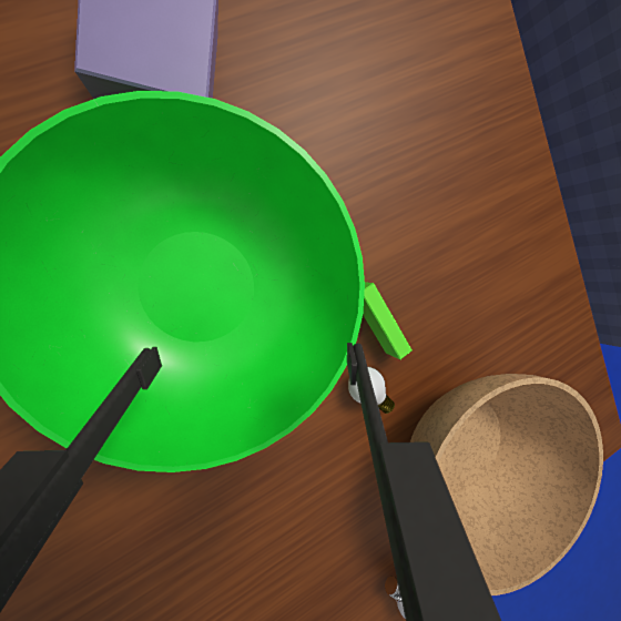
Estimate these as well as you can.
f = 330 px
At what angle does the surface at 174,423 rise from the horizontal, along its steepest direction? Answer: roughly 58°
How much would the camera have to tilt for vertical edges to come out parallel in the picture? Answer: roughly 73°
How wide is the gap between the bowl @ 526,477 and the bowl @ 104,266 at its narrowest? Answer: roughly 3 in
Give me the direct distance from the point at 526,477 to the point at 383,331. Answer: roughly 8 in
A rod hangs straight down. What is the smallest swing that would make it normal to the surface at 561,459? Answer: roughly 69°
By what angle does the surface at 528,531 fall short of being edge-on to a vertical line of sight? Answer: roughly 20°
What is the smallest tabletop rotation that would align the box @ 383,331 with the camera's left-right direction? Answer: roughly 57°
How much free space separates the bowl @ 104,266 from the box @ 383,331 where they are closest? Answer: roughly 1 in
